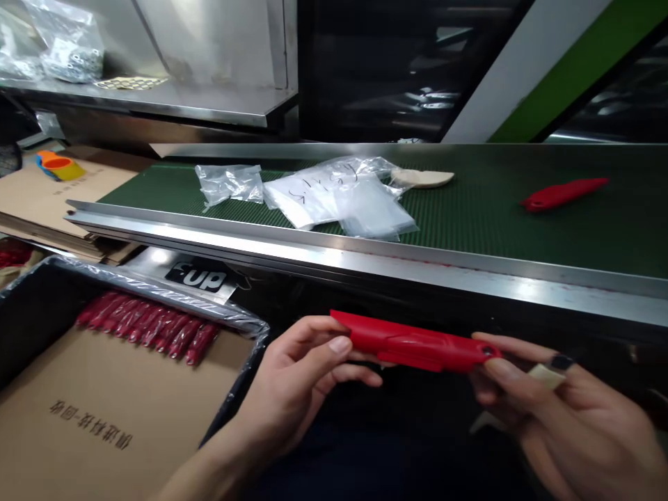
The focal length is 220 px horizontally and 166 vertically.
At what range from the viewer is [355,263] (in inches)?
12.12

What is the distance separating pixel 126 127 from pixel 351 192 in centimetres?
85.1

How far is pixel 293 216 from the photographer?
36.4 centimetres

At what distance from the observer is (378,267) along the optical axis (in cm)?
30.2

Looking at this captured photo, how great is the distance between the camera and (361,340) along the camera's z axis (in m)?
0.17

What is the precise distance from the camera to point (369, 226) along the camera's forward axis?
1.147ft

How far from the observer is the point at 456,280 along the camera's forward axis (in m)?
0.29

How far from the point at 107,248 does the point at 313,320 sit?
72.6 cm

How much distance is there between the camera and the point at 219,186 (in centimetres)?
34.4

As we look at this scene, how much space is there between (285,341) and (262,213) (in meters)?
0.29

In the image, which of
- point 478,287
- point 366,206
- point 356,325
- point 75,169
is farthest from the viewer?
point 75,169

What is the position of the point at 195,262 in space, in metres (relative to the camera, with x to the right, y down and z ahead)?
(-0.391, 0.046, 0.568)

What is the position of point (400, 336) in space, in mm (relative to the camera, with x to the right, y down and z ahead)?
(49, 88, 179)

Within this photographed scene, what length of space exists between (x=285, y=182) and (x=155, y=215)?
0.27 metres

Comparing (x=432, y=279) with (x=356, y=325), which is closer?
(x=356, y=325)

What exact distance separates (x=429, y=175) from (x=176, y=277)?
2.136ft

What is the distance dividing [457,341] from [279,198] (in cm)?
35.8

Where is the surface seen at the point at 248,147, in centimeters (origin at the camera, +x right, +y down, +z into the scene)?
(-22.8, -36.5, 56.3)

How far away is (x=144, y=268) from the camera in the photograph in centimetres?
56.0

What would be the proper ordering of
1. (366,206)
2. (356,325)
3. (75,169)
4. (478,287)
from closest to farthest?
(356,325)
(478,287)
(366,206)
(75,169)

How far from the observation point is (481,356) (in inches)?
7.15

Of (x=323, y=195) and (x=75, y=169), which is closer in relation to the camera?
(x=323, y=195)

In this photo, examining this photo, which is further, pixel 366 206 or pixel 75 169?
pixel 75 169
